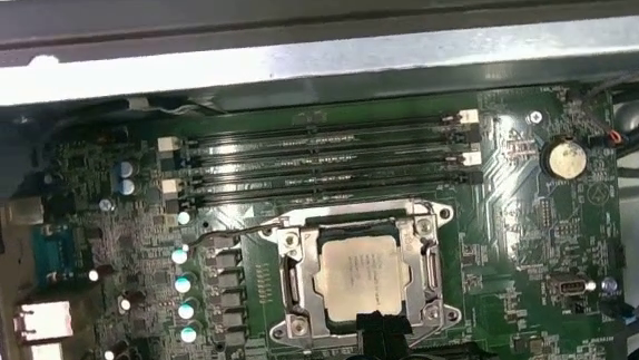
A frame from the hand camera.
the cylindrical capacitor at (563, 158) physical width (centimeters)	2.4
